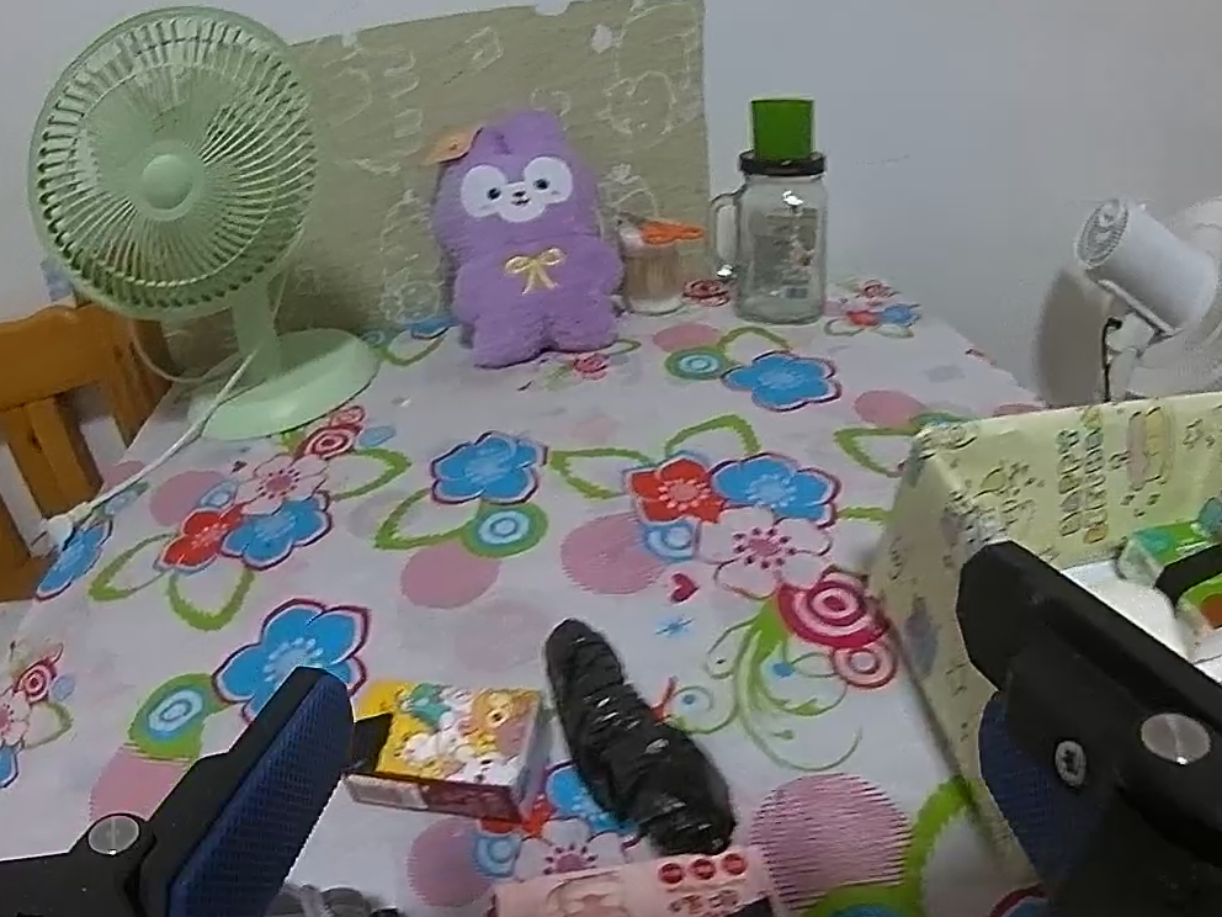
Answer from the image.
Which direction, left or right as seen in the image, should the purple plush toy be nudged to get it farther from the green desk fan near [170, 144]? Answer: Right
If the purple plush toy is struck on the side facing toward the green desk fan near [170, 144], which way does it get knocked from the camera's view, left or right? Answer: Right
